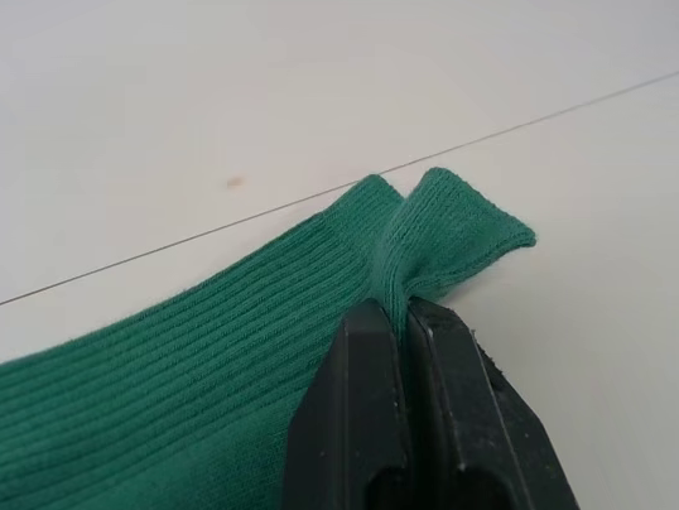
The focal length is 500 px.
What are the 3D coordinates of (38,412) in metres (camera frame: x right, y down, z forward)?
(-0.059, 0.031, 0.097)

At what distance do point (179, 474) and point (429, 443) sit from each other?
0.051m

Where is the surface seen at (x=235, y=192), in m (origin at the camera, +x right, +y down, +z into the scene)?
(-0.035, -0.021, 0.167)

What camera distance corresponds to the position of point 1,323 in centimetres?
12.6

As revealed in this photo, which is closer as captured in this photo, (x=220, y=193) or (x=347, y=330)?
(x=347, y=330)

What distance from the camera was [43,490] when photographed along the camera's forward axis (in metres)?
0.088

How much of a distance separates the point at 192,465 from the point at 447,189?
7.2cm

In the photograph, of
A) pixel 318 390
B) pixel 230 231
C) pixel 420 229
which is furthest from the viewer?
pixel 230 231

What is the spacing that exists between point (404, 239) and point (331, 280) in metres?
0.025

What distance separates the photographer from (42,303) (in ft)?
0.434

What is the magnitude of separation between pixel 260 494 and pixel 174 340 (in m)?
0.039

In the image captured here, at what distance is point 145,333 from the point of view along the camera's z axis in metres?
0.110

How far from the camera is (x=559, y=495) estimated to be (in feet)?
0.182

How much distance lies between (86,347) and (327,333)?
0.053 m

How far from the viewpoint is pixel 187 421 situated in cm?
9.5

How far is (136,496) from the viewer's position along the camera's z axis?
86 millimetres

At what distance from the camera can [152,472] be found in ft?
0.291

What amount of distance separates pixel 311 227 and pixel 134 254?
0.056 meters

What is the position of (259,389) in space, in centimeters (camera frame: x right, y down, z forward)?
(-1.6, 2.7, 9.9)

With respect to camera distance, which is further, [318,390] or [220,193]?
[220,193]

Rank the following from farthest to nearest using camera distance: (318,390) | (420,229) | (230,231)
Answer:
(230,231), (420,229), (318,390)

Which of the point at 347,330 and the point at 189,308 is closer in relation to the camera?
the point at 347,330

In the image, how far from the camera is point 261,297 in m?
0.112
